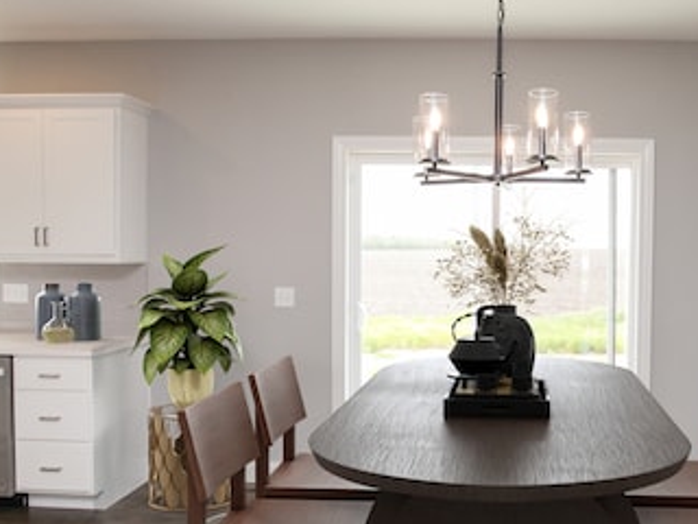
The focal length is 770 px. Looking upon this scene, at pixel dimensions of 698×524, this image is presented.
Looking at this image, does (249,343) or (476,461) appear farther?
(249,343)

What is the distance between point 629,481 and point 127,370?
11.1 ft

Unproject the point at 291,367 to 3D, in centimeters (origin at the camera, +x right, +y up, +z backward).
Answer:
(-21, -41, -306)

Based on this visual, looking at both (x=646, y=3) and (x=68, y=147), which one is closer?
(x=646, y=3)

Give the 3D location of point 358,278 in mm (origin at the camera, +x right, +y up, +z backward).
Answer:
(73, -98, -4552)

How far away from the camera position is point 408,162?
4.44 m

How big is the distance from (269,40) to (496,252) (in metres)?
2.47

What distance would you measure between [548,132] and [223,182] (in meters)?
2.53

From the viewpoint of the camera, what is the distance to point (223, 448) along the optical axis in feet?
7.66

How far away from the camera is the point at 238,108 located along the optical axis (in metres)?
4.52

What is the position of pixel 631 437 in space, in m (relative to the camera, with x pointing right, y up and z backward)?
(0.75, -0.47, -1.94)

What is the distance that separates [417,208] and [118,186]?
1.61 meters

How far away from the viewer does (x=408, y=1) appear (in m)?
3.64

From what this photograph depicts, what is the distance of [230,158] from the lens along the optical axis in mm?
4536

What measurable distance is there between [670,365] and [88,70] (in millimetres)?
3711

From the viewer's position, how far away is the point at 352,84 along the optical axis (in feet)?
14.4

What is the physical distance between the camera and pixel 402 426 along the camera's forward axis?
2137 millimetres

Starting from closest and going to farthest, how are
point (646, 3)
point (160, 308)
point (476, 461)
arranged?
point (476, 461)
point (646, 3)
point (160, 308)

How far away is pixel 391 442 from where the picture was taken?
6.46 ft

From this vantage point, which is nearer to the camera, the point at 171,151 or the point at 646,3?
the point at 646,3

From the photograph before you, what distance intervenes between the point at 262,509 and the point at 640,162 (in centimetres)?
284

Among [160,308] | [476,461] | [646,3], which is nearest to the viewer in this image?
[476,461]

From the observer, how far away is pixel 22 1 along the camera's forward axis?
402cm
